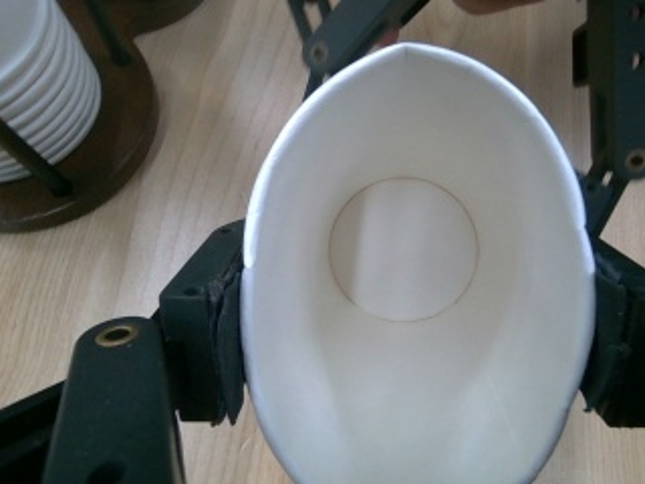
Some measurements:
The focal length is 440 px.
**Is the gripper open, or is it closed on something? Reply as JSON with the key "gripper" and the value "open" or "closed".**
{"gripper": "closed"}

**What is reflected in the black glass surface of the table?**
The table isn't black glass; its surface is a light wood grain.

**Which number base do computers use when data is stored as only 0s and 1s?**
Base 2 (binary)

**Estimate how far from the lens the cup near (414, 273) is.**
12.3 centimetres.

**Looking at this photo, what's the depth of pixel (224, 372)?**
7.3 centimetres.

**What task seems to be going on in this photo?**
A white paper cup seems to be being picked up or moved with the gripper.

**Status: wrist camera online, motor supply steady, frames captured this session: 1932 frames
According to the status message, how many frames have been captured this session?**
The status message says 1932 frames have been captured this session.

